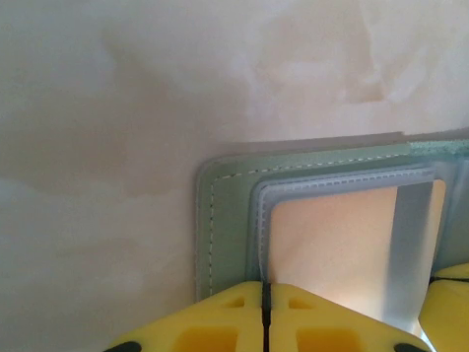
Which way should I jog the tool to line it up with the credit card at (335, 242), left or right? right
